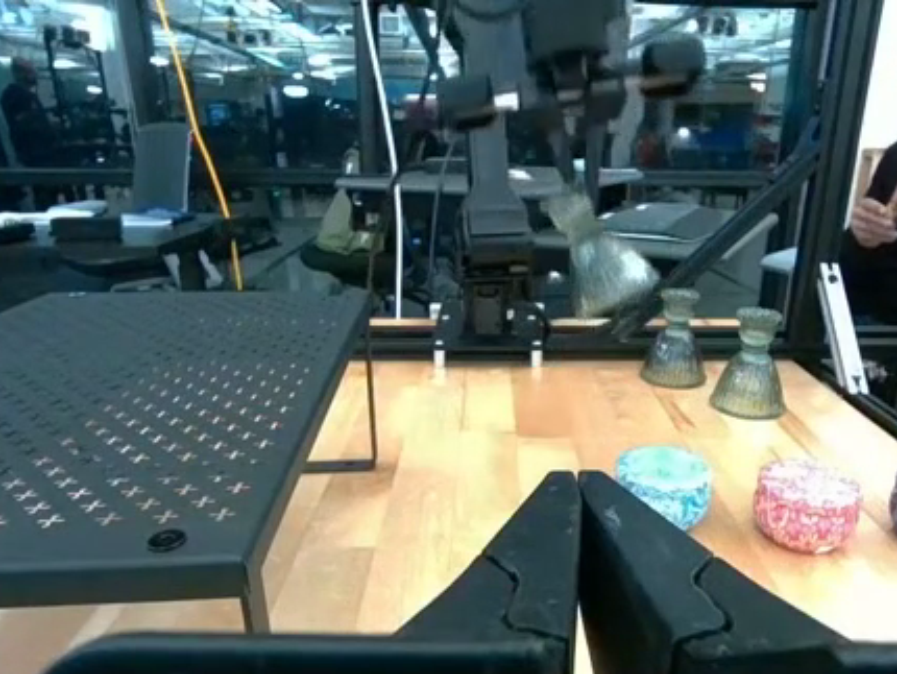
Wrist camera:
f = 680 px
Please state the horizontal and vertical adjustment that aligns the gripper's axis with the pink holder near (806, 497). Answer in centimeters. right by 17.1 centimeters, down by 15.2 centimeters
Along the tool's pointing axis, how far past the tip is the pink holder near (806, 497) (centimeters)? 26.8 centimeters
